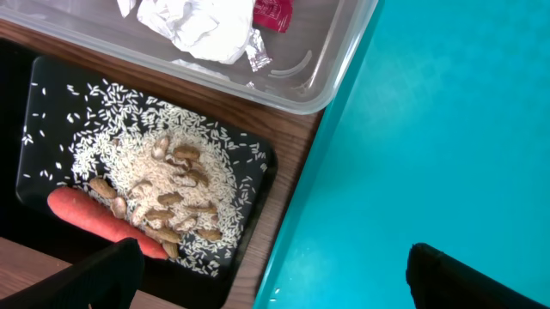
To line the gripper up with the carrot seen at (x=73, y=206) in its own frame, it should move 8.0 inches left and 3.8 inches down.
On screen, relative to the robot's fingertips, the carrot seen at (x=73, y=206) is higher.
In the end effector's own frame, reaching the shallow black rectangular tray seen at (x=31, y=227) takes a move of 10.4 inches left, 5.1 inches down and 6.4 inches forward.
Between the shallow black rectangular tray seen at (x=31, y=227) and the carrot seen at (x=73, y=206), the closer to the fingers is the carrot.
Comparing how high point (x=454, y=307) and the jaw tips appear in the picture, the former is lower.
